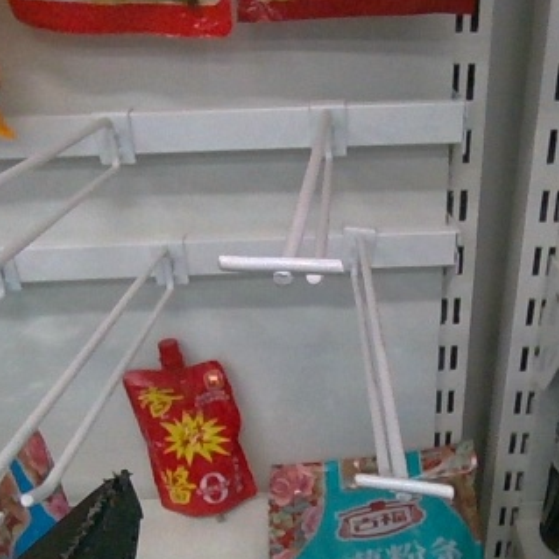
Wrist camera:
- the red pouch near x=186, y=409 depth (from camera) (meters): 0.63
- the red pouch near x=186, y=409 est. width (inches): 3
